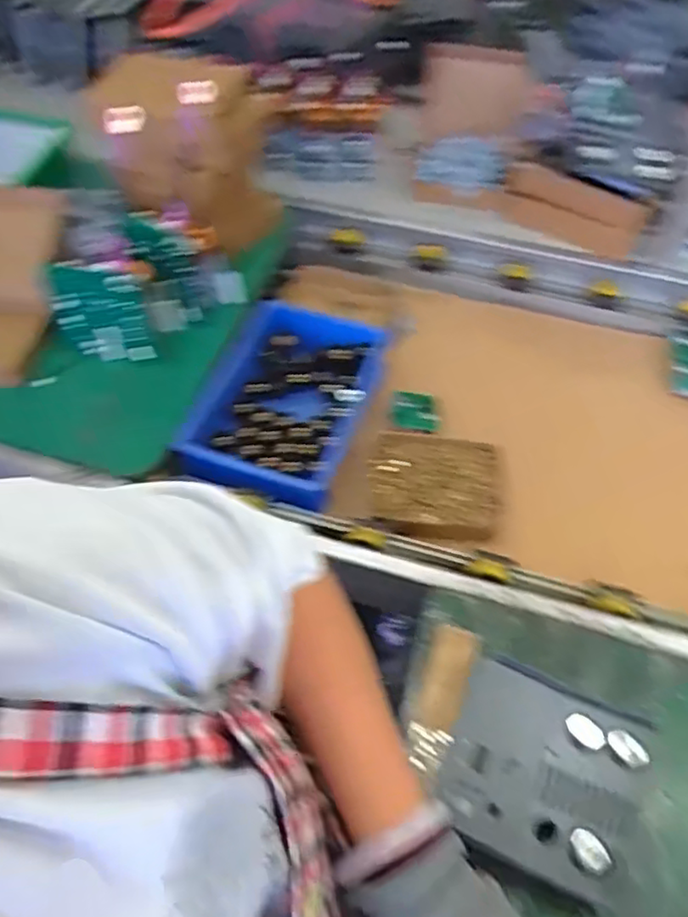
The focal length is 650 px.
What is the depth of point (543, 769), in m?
0.57
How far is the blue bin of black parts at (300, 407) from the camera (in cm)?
91.4
